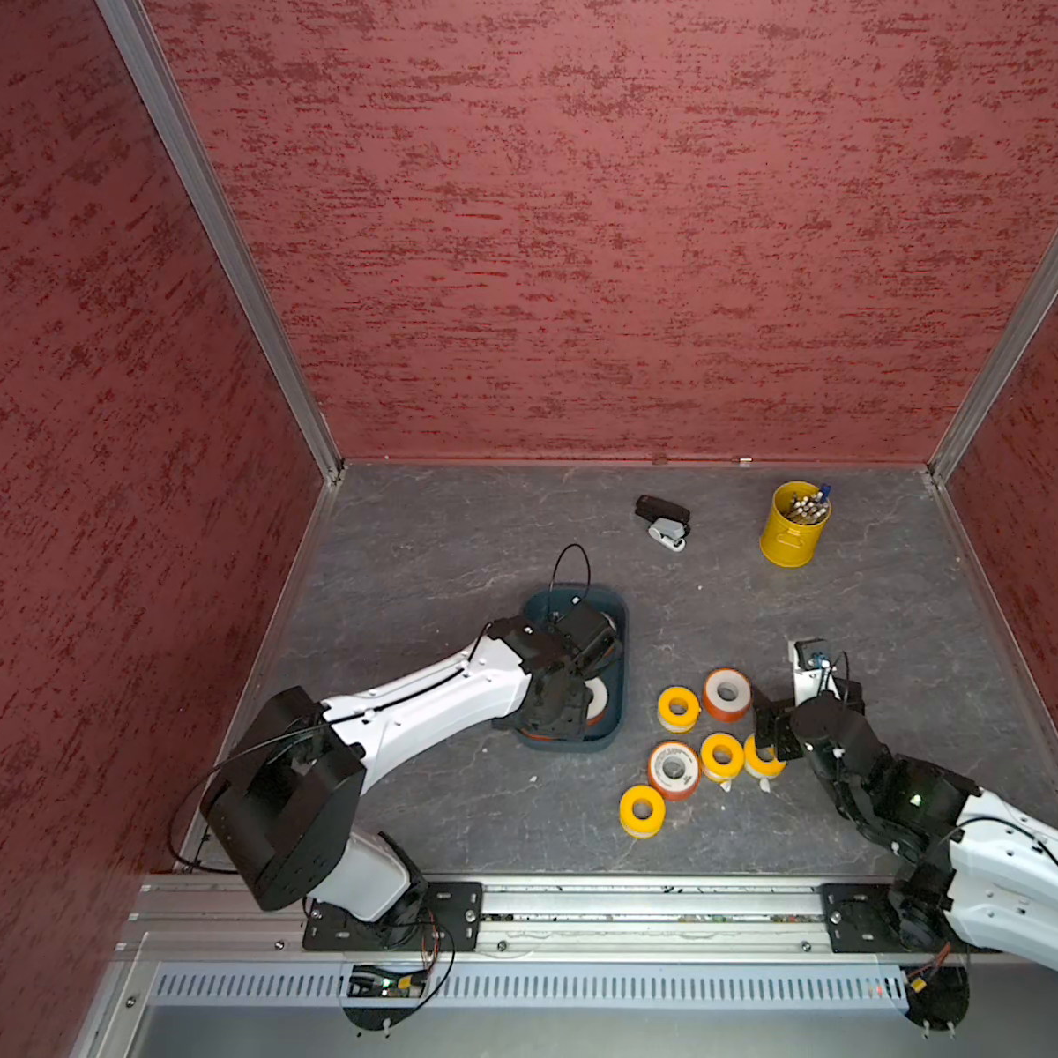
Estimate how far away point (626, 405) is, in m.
1.164
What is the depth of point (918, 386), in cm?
112.8
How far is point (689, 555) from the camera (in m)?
1.103
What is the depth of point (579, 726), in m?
0.761
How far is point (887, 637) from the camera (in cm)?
100.3
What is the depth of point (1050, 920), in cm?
57.5
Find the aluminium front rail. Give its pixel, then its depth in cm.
(547, 924), 76.6 cm
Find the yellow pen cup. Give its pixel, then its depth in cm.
(800, 511), 94.2 cm
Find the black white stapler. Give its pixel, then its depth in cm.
(668, 526), 110.2 cm
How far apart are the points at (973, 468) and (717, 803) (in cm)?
78.4
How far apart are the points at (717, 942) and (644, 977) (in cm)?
9.2
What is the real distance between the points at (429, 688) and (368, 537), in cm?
67.8
